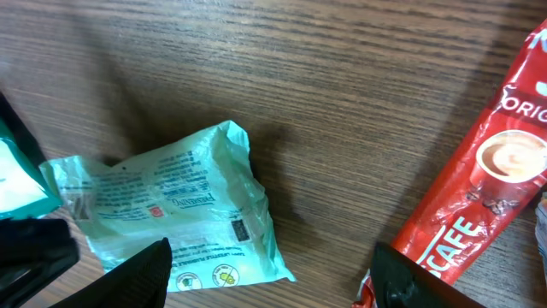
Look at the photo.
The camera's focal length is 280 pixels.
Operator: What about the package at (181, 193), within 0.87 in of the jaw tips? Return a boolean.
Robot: False
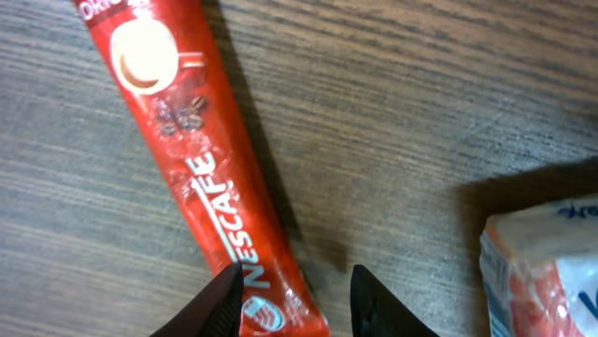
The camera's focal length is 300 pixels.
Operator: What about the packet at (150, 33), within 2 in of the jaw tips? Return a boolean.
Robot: False
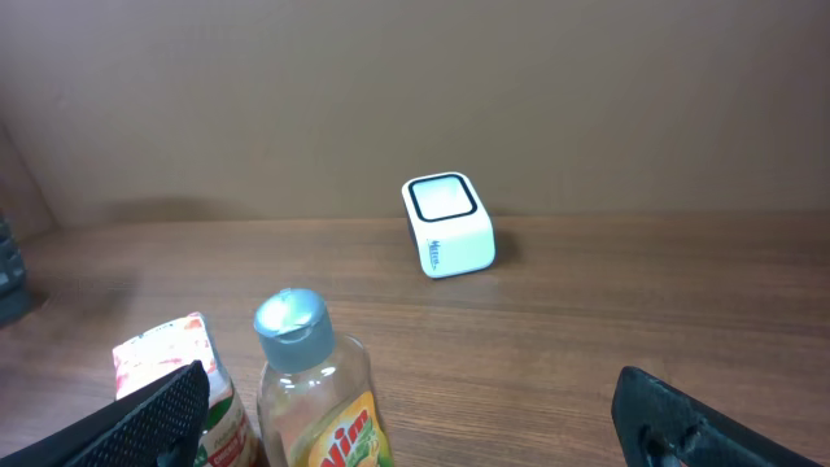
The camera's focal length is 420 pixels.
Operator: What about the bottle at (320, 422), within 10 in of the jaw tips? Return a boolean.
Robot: True
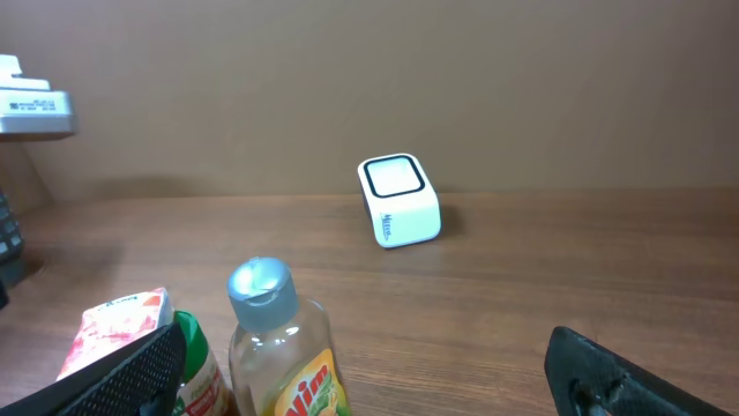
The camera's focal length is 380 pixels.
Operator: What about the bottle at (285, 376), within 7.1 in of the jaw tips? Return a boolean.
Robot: True
